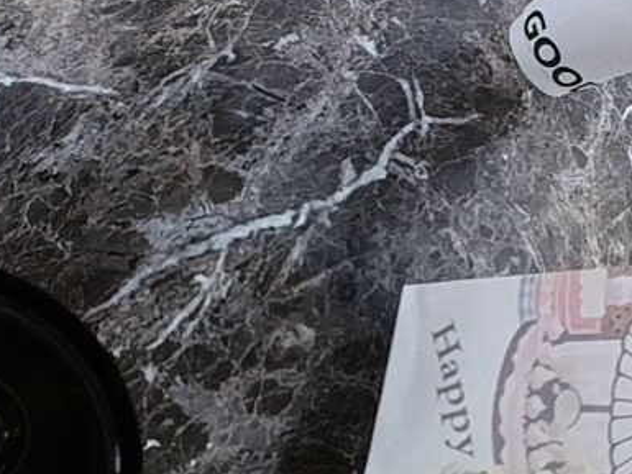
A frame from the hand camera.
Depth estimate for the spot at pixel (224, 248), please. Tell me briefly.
Around 213 millimetres.

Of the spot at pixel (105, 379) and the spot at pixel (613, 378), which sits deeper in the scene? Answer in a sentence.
The spot at pixel (613, 378) is the farther one.

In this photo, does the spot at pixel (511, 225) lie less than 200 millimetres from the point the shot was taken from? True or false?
false

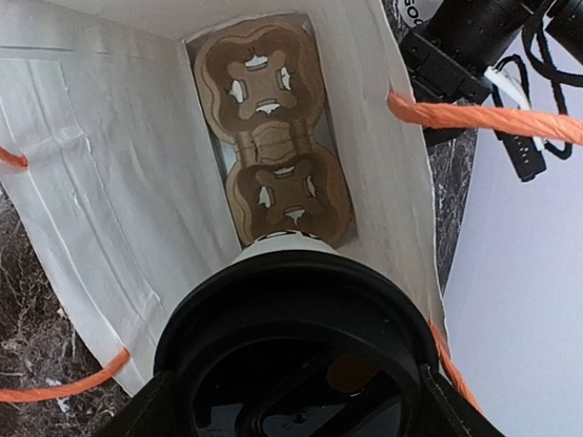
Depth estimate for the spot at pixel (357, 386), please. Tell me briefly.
Around 90 millimetres.

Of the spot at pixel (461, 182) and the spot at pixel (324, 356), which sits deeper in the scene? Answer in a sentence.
The spot at pixel (461, 182) is the farther one.

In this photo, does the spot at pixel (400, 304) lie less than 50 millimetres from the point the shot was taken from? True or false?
false

